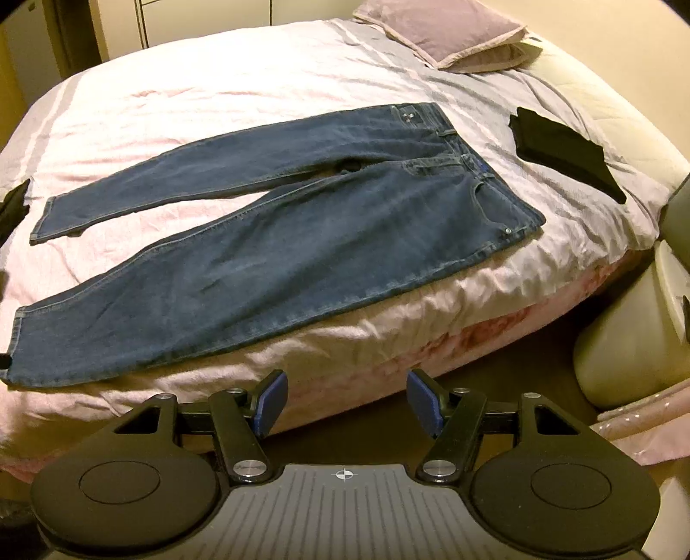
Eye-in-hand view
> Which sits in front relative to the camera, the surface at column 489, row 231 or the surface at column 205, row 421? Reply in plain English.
Depth-wise, of the surface at column 489, row 231 and the surface at column 205, row 421, the nearer is the surface at column 205, row 421.
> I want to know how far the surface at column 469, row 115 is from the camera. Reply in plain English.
Relative to the camera, the surface at column 469, row 115 sits at a depth of 0.661 meters.
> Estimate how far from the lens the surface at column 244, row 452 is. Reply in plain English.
The camera depth at the surface at column 244, row 452 is 0.062 meters.
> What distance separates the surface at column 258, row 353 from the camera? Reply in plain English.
In this image, the depth of the surface at column 258, row 353 is roughly 0.345 meters.
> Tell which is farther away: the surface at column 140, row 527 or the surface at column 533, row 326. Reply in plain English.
Between the surface at column 533, row 326 and the surface at column 140, row 527, the one that lies farther from the camera is the surface at column 533, row 326.
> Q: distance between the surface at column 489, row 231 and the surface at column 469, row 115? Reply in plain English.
The surface at column 489, row 231 and the surface at column 469, row 115 are 0.452 meters apart.
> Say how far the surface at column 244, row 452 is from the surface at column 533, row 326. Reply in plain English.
distance from the surface at column 244, row 452 to the surface at column 533, row 326 is roughly 0.814 meters
